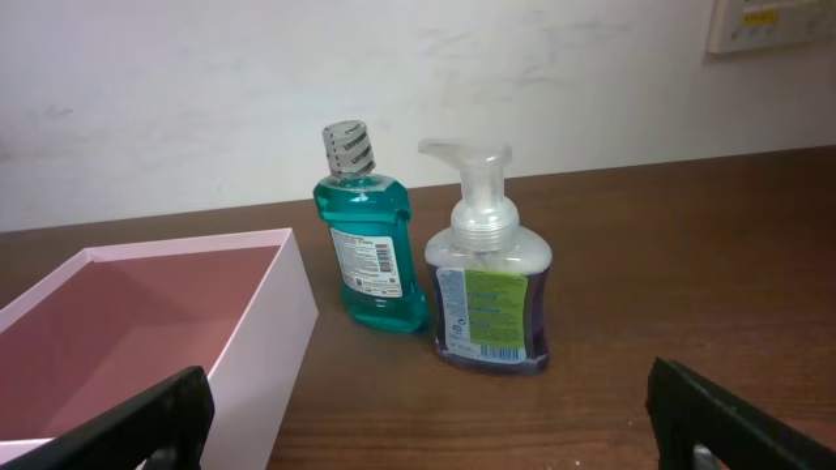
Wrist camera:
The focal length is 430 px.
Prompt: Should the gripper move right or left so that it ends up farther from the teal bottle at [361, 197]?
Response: Right.

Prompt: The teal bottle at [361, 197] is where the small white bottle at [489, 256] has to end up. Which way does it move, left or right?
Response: Left.

